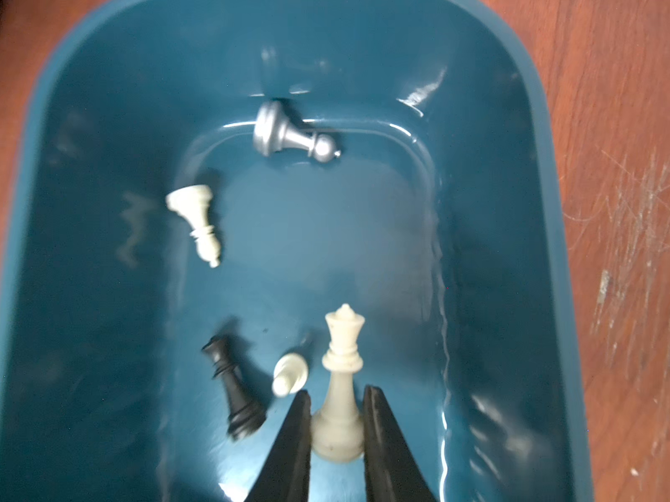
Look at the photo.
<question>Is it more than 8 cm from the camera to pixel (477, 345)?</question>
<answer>Yep</answer>
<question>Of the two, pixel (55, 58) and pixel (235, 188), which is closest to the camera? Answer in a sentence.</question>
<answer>From the camera's viewpoint, the closer of pixel (55, 58) and pixel (235, 188) is pixel (55, 58).</answer>
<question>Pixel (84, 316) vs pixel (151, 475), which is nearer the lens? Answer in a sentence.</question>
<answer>Looking at pixel (84, 316) and pixel (151, 475), what sits nearer the lens is pixel (84, 316).</answer>
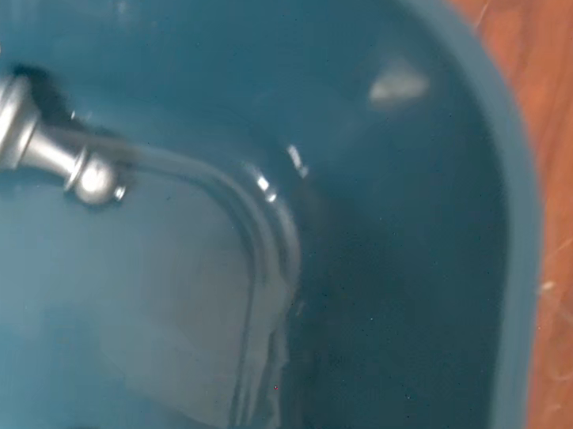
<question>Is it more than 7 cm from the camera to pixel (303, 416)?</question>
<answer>Yep</answer>
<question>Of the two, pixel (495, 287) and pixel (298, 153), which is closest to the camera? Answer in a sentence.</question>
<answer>From the camera's viewpoint, the closer of pixel (495, 287) and pixel (298, 153) is pixel (495, 287).</answer>
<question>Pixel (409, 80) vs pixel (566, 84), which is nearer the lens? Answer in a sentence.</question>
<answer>Looking at pixel (409, 80) and pixel (566, 84), what sits nearer the lens is pixel (409, 80).</answer>
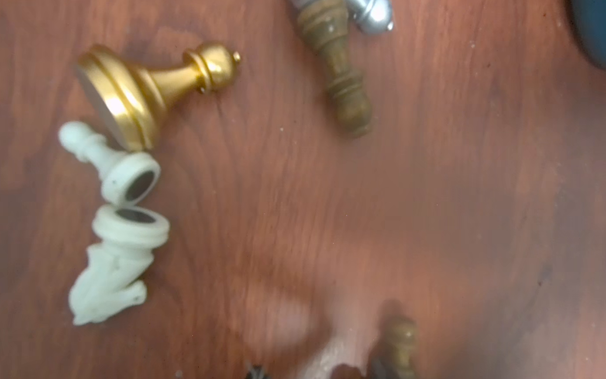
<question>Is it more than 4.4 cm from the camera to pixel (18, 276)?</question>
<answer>Yep</answer>
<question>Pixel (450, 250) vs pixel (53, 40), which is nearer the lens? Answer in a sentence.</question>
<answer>Looking at pixel (450, 250) and pixel (53, 40), what sits nearer the lens is pixel (53, 40).</answer>
